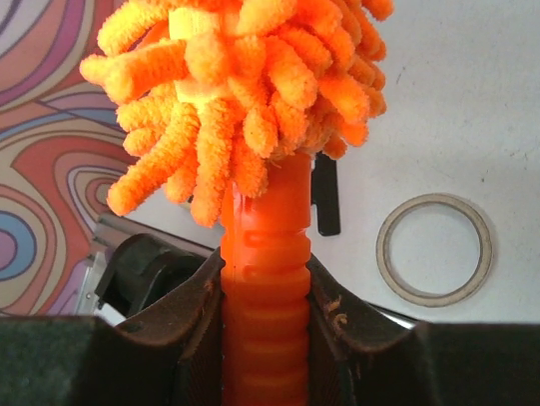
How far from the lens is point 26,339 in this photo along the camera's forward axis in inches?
1.32

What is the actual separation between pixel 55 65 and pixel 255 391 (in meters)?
0.596

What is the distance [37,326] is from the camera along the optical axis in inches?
1.35

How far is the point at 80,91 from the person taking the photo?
58.7 centimetres

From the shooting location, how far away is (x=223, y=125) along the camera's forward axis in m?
0.084

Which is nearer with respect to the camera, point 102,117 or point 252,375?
point 252,375

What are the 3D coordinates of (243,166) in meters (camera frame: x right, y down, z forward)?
(-0.006, -0.008, 0.089)

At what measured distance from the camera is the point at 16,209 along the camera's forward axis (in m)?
0.541

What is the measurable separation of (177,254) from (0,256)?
1.169 feet

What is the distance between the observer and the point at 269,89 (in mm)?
86

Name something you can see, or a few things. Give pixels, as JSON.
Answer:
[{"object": "tape ring", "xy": [435, 249]}]

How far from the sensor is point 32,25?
52.5 cm

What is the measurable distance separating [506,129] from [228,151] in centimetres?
31.1

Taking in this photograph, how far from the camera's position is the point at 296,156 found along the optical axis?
0.101 meters

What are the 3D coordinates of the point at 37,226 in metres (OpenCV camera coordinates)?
(-0.334, 0.034, 0.565)

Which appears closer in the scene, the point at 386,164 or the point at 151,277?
the point at 151,277

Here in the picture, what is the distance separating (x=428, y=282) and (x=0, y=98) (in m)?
0.551

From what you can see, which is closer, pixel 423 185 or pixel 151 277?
pixel 151 277
